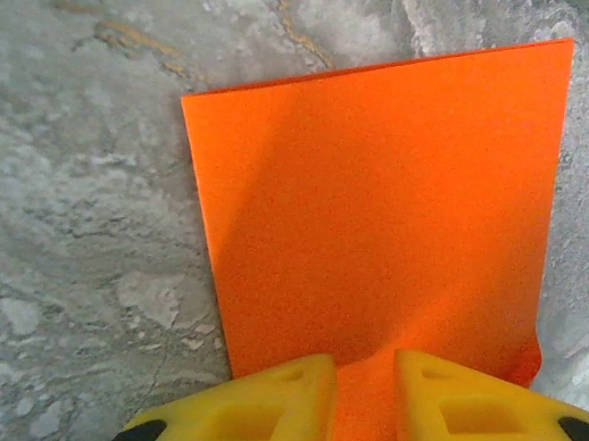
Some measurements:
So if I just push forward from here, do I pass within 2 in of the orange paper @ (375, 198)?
yep
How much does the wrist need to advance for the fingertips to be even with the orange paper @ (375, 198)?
0.3 in
